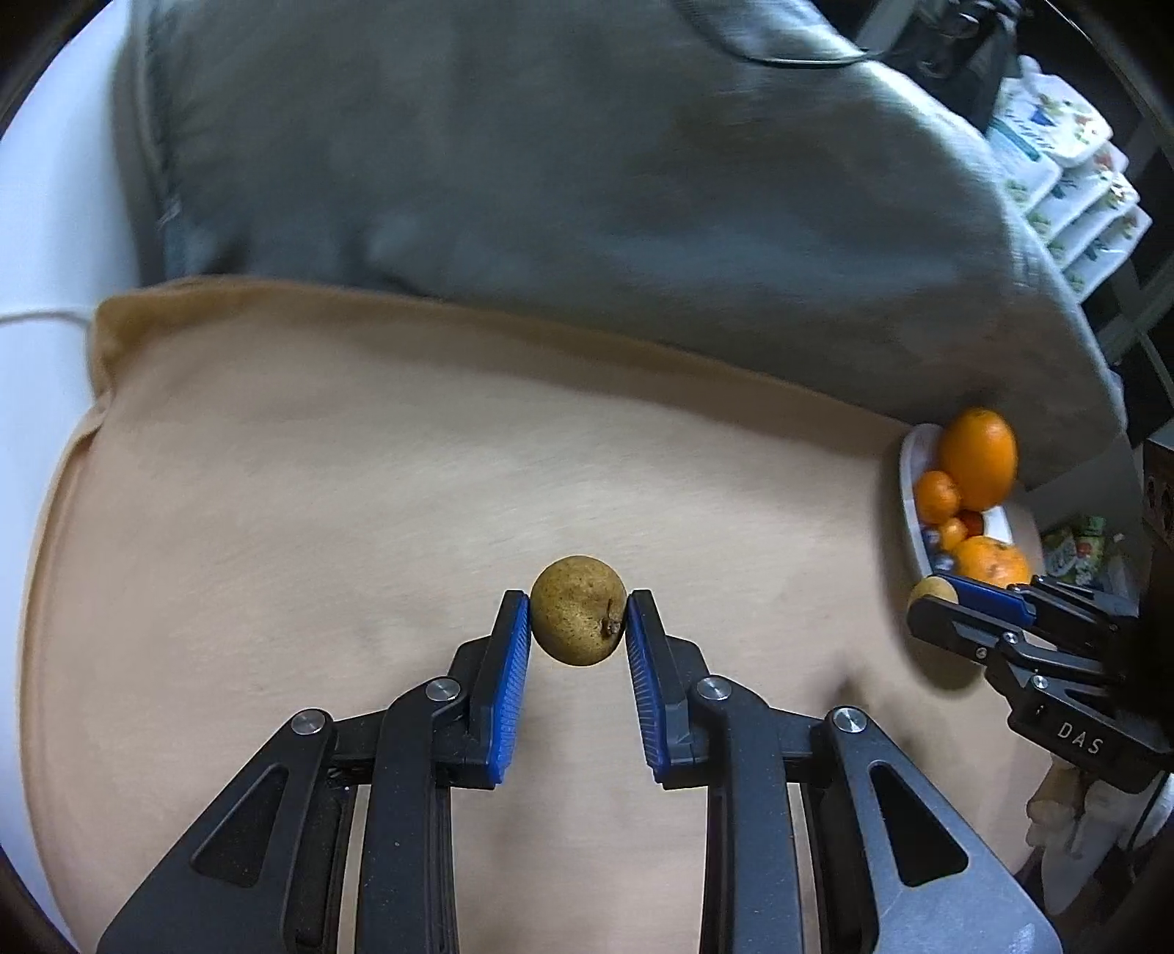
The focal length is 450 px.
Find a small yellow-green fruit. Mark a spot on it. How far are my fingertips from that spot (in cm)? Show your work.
Where the fingertips would meet: at (578, 603), depth ≈ 13.1 cm
Small yellow-green fruit: at (577, 597), depth ≈ 11.1 cm
Forward = object depth - fingertip depth = 11.1 - 13.1 = -2.0 cm
Right of the fingertips ≈ 0.0 cm
Down from the fingertips ≈ -0.7 cm
Total distance = sqrt(forward^2 + right^2 + down^2) = sqrt((-2.0)^2 + 0.0^2 + (-0.7)^2) = 2.1 cm
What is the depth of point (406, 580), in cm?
15.8
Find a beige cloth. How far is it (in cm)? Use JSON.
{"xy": [307, 492], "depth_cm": 15.9}
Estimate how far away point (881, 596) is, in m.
0.213
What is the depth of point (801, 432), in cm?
24.1
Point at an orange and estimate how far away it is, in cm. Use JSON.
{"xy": [963, 448], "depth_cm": 22.3}
